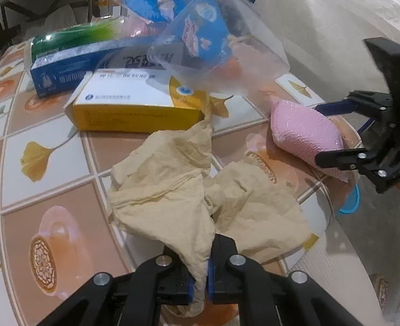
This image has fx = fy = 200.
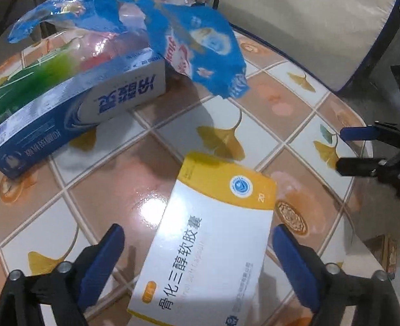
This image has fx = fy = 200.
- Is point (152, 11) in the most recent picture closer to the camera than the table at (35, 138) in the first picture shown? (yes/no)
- yes
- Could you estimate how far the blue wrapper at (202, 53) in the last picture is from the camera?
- 113 millimeters
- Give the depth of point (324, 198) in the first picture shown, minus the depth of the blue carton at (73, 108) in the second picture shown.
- 40 millimeters
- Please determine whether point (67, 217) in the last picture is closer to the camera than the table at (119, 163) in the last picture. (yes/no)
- yes
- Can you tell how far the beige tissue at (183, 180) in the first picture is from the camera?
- 108 millimeters
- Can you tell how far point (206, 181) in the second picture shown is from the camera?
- 169 millimeters
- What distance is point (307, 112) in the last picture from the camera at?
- 243 millimeters
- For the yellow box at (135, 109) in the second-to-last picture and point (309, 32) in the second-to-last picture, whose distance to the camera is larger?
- point (309, 32) in the second-to-last picture
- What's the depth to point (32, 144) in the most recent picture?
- 137 millimeters
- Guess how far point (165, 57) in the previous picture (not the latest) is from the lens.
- 166 millimeters
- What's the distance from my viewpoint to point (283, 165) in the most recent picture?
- 192 millimeters
